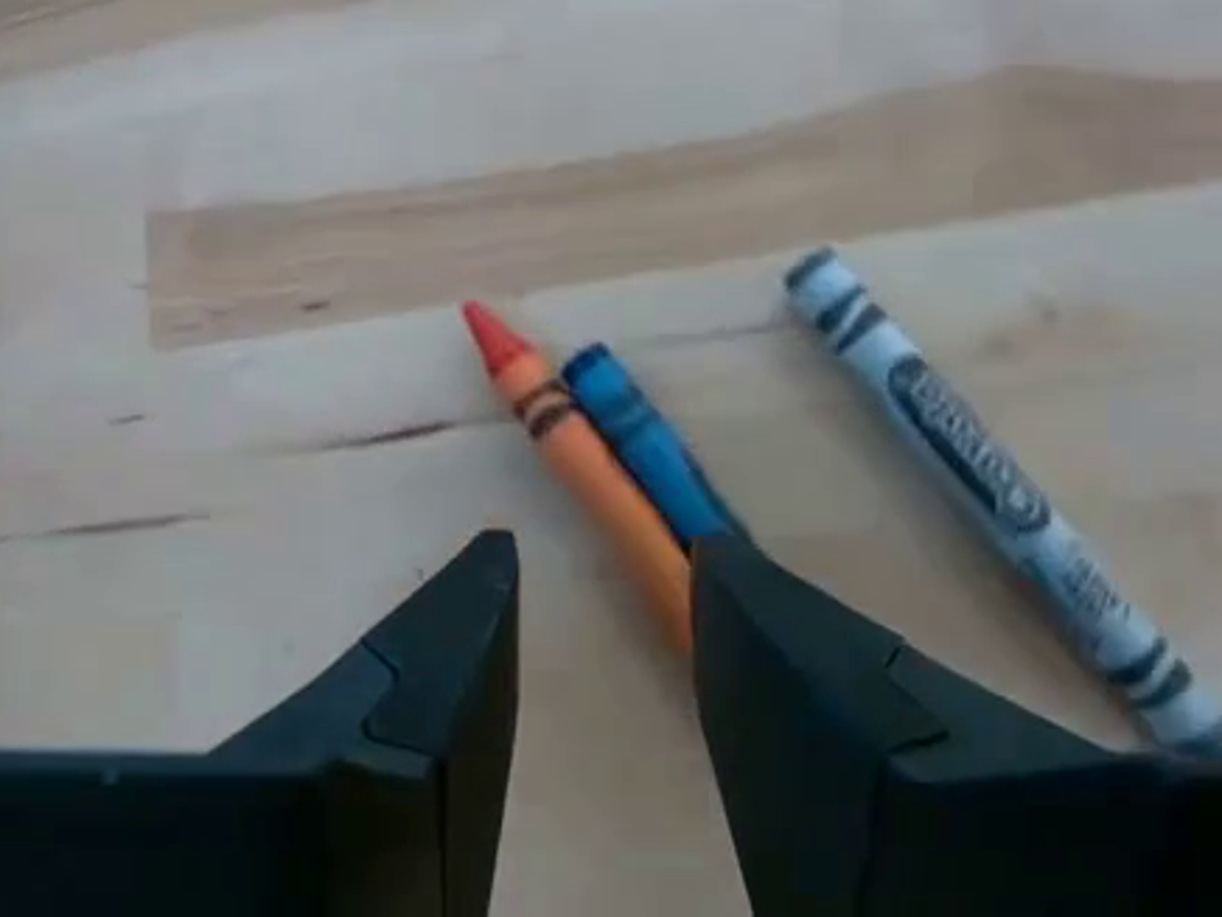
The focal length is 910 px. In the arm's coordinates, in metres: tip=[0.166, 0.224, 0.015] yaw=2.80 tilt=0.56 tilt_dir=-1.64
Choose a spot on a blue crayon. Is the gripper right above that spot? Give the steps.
Blue crayon: pixel (640, 436)
Spot straight below the gripper: (627, 581)
Offset right in the picture: about 0.002 m
Offset up in the picture: about 0.021 m
Picture right, in the arm's axes = (cos(yaw), sin(yaw)) = (cos(2.80), sin(2.80)) = (-0.942, 0.335)
Picture up, in the arm's axes = (-sin(yaw), cos(yaw)) = (-0.335, -0.942)
Move = offset right * picture right + offset up * picture up = 0.002 * (-0.942, 0.335) + 0.021 * (-0.335, -0.942) = (-0.009, -0.019) m
Goal = tip + move = (0.166, 0.224) + (-0.009, -0.019) = (0.157, 0.205) m
Length of the move = sqrt((-0.009)^2 + (-0.019)^2) = 0.021 m
Lined up (within 0.02 m)? 0.021 >= 0.02, so no
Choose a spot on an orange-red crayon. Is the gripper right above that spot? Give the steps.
Orange-red crayon: pixel (528, 382)
Spot straight below the gripper: (627, 581)
Offset right in the picture: about -0.014 m
Offset up in the picture: about 0.029 m
Picture right, in the arm's axes = (cos(yaw), sin(yaw)) = (cos(2.80), sin(2.80)) = (-0.942, 0.335)
Picture up, in the arm's axes = (-sin(yaw), cos(yaw)) = (-0.335, -0.942)
Move = offset right * picture right + offset up * picture up = -0.014 * (-0.942, 0.335) + 0.029 * (-0.335, -0.942) = (0.003, -0.032) m
Goal = tip + move = (0.166, 0.224) + (0.003, -0.032) = (0.169, 0.192) m
Length of the move = sqrt(0.003^2 + (-0.032)^2) = 0.032 m
Lined up (within 0.02 m)? 0.032 >= 0.02, so no
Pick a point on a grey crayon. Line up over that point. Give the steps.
Grey crayon: pixel (1119, 640)
Spot straight below the gripper: (627, 581)
Offset right in the picture: about 0.064 m
Offset up in the picture: about -0.008 m
Picture right, in the arm's axes = (cos(yaw), sin(yaw)) = (cos(2.80), sin(2.80)) = (-0.942, 0.335)
Picture up, in the arm's axes = (-sin(yaw), cos(yaw)) = (-0.335, -0.942)
Move = offset right * picture right + offset up * picture up = 0.064 * (-0.942, 0.335) + (-0.008) * (-0.335, -0.942) = (-0.058, 0.029) m
Goal = tip + move = (0.166, 0.224) + (-0.058, 0.029) = (0.108, 0.253) m
Length of the move = sqrt((-0.058)^2 + 0.029^2) = 0.065 m
Lined up before moving (within 0.02 m)? 0.065 >= 0.02, so no
